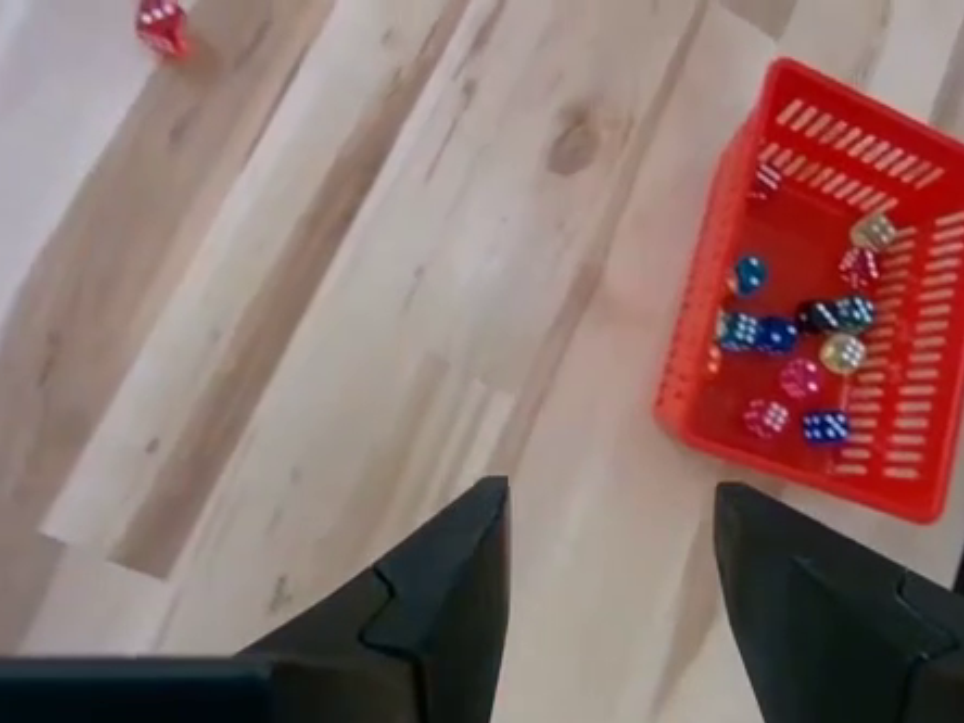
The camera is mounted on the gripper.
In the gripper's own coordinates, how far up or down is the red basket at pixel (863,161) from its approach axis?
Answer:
0.048 meters up
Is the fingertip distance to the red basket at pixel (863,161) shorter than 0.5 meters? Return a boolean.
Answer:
true
